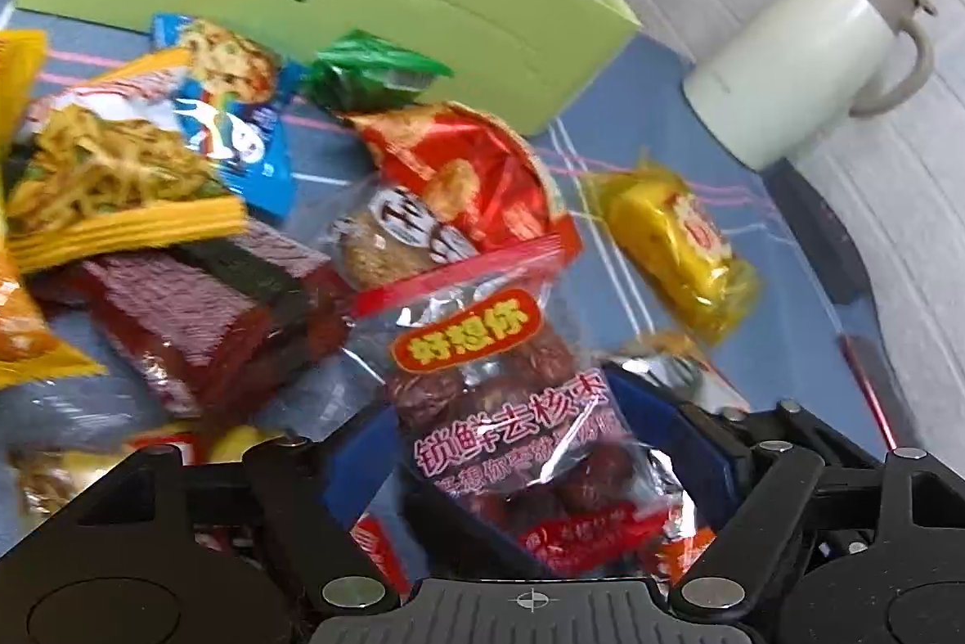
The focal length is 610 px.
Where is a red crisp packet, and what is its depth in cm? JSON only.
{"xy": [463, 168], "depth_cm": 22.9}
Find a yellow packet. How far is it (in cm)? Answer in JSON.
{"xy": [684, 242], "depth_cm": 31.1}
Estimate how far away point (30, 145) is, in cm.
10.4
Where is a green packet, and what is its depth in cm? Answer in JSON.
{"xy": [373, 70], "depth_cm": 22.3}
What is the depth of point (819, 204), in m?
0.591
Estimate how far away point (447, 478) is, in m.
0.131
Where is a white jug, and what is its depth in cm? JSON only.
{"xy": [814, 62], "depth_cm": 51.0}
